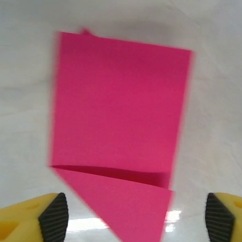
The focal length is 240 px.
- gripper lateral delta to the paper plane located at column 119, row 113: Left by 1.2cm.
- depth at the paper plane located at column 119, row 113: 18.4cm.
